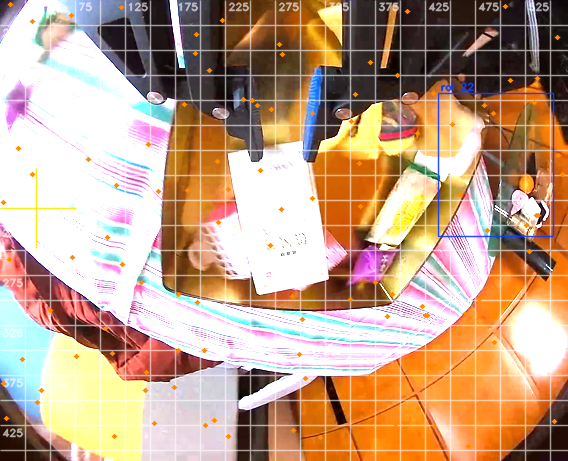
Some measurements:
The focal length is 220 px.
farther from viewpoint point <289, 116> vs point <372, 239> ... Point <372, 239>.
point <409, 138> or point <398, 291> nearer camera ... Point <409, 138>.
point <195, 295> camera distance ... 17.0 cm.
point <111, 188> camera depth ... 16.1 cm.
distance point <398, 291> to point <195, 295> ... 23.9 cm.
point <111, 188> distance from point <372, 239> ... 27.9 cm.
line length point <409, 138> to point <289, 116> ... 9.7 cm.
